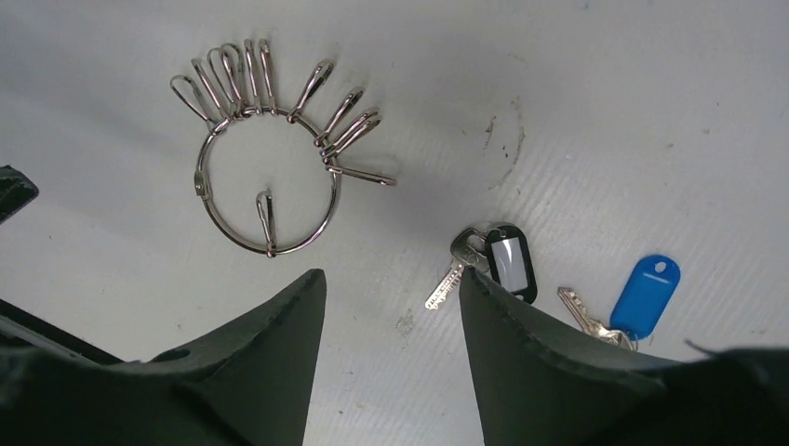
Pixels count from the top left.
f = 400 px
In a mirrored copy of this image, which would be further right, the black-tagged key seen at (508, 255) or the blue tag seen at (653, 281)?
the black-tagged key
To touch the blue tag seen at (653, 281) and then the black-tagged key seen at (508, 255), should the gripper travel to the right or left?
left
